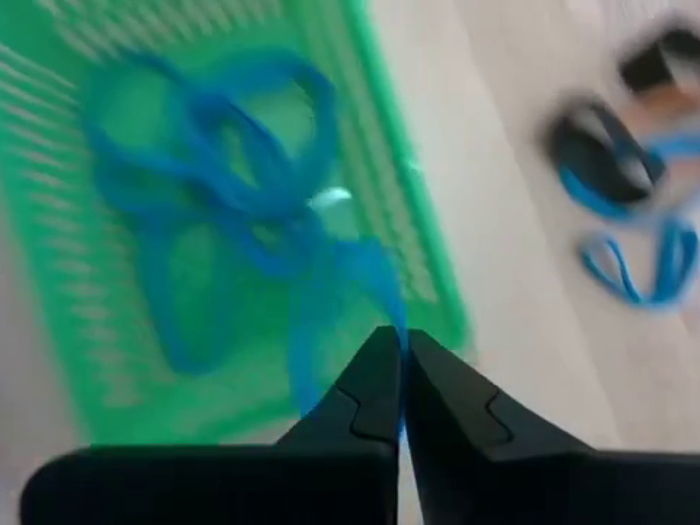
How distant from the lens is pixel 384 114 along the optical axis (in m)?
0.19

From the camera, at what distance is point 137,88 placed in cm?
18.5

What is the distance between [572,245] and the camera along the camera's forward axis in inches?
7.95

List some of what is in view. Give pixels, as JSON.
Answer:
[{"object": "blue band", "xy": [366, 285]}]

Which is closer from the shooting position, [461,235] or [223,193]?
[223,193]

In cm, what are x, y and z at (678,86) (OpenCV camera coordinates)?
(13.3, -7.1, 18.7)

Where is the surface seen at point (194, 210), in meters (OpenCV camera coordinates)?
(-0.060, -0.020, 0.184)

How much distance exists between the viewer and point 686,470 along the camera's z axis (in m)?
0.04

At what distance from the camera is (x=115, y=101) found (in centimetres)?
18.4

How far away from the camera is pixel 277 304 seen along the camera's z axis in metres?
0.19

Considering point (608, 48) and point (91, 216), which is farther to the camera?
point (608, 48)

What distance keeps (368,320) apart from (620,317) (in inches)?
4.40

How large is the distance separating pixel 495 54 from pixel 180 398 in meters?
0.19

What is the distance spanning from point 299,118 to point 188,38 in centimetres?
5.1

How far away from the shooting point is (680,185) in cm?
20.4

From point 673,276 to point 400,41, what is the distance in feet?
0.51

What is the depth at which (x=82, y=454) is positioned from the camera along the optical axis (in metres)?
0.04
